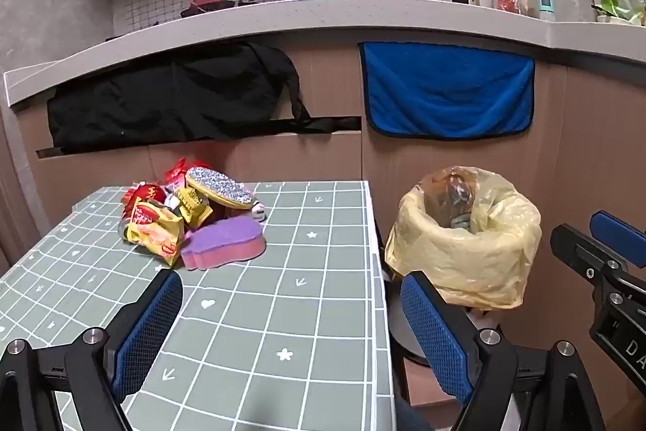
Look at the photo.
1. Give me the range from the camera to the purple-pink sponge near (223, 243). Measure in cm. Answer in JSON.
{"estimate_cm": 36.6}
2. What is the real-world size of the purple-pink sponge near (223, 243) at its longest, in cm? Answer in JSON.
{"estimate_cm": 10.7}
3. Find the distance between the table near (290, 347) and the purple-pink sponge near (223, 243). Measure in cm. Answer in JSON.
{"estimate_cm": 16.0}
